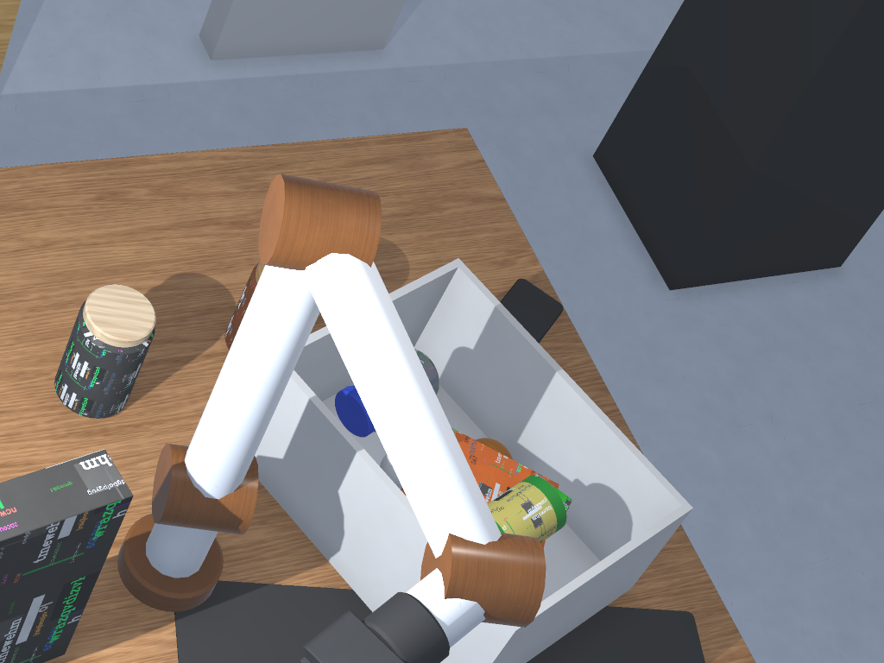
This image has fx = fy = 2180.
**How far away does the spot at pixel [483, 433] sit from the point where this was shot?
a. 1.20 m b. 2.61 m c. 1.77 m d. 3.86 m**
b.

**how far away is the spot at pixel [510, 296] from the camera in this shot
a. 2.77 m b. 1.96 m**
a.

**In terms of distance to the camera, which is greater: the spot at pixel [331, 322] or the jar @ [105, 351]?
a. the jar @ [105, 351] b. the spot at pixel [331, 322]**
a.

